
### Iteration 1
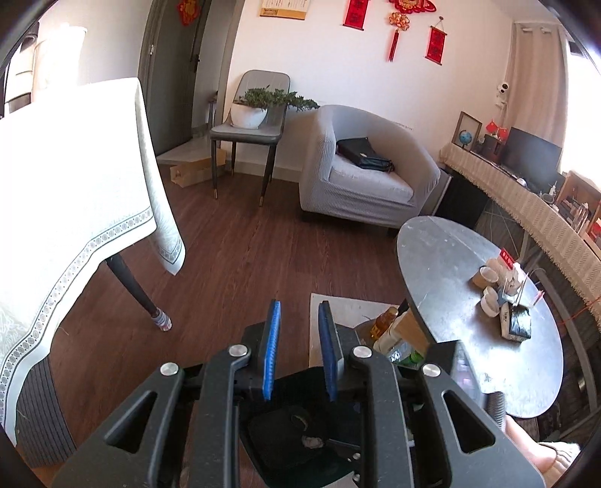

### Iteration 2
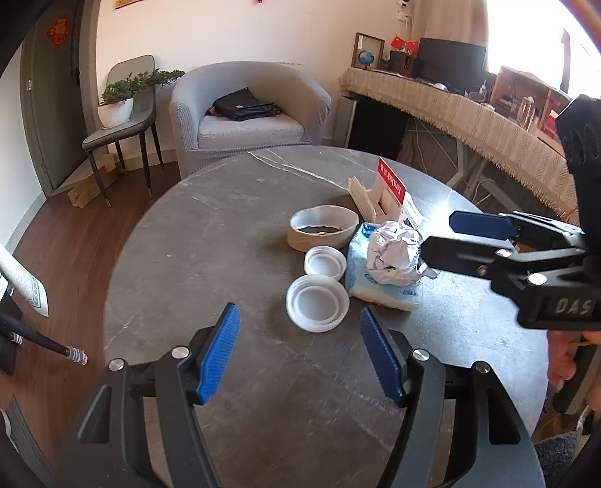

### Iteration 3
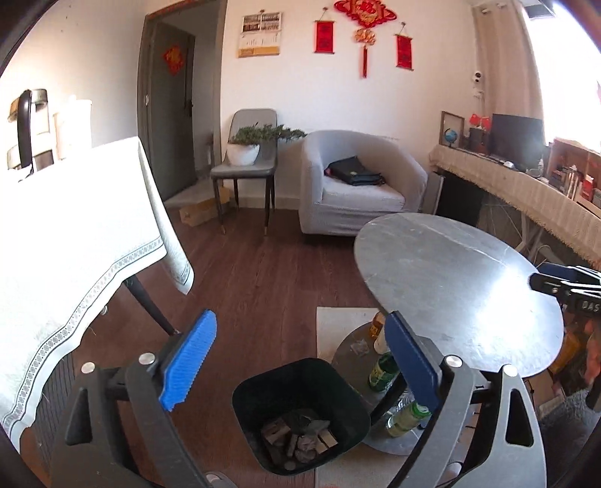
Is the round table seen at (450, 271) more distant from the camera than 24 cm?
yes
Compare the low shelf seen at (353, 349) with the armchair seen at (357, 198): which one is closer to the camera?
the low shelf
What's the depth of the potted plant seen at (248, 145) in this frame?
129.0 cm
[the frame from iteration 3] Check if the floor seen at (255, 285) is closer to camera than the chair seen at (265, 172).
yes
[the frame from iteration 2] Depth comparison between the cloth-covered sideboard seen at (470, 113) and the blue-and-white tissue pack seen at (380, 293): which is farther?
the cloth-covered sideboard
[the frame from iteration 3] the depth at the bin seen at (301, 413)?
55.3 cm
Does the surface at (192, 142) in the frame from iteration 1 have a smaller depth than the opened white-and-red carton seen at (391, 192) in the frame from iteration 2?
no
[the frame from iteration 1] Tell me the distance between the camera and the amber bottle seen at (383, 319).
59.7 cm
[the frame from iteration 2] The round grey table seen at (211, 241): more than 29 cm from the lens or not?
no
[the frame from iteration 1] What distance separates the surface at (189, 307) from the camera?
74.6 cm
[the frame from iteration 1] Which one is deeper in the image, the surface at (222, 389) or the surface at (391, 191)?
the surface at (391, 191)
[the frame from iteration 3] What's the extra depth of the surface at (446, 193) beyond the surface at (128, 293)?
49.8 cm
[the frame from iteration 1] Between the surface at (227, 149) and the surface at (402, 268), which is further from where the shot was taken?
the surface at (227, 149)
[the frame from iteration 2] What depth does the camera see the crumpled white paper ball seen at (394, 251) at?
13.4 cm
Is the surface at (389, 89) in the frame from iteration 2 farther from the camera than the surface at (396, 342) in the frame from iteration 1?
yes
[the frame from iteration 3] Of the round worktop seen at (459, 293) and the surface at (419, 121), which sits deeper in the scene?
the surface at (419, 121)
